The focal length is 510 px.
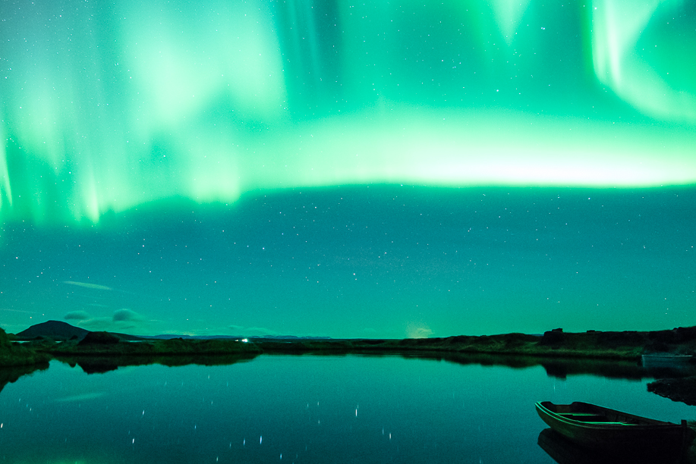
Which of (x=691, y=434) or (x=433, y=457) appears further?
(x=433, y=457)

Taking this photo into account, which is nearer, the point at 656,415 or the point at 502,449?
the point at 502,449

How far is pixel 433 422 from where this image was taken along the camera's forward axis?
3203 centimetres

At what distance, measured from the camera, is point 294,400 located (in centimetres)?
4217

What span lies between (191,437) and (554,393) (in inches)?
1522

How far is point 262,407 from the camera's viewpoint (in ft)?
123

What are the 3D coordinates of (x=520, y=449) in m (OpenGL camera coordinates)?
(7.87, -10.41, -24.43)

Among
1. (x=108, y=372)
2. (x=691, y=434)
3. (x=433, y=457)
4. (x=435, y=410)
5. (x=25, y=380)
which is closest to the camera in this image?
(x=691, y=434)

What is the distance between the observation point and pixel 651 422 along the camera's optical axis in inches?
779

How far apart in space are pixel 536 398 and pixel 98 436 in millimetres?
38049

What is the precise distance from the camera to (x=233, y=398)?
43241 mm

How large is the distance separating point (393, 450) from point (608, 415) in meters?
10.3

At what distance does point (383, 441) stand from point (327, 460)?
5383 millimetres

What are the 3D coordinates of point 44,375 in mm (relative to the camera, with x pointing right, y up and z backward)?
(-41378, -19934, -63703)

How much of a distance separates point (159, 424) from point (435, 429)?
16.4 metres

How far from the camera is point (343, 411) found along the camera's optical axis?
36.2 m

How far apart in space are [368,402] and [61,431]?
23943 mm

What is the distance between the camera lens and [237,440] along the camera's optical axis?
2473 cm

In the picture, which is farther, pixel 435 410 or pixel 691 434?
pixel 435 410

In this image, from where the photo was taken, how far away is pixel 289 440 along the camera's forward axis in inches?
978

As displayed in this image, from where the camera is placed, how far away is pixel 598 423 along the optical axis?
20.9 metres

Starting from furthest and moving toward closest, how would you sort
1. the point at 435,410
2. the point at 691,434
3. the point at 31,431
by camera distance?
the point at 435,410 > the point at 31,431 > the point at 691,434

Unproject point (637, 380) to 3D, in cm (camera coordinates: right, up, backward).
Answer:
(3372, -1838, -6431)
